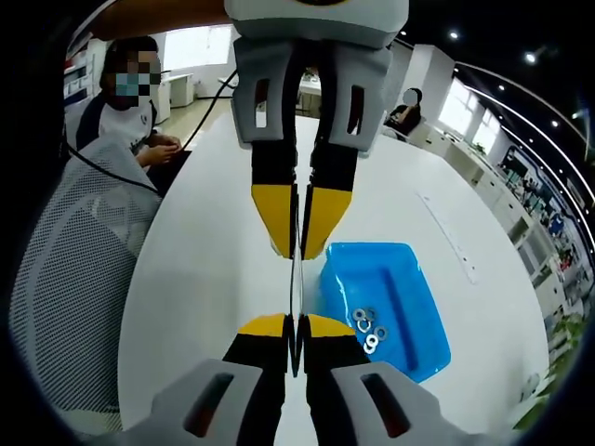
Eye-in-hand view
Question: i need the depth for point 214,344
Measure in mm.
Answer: 158

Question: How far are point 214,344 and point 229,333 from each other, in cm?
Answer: 2.1

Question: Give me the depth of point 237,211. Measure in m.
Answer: 0.289

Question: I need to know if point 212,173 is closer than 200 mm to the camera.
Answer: no

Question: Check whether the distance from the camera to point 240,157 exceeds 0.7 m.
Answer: no

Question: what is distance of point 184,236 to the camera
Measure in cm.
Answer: 23.7

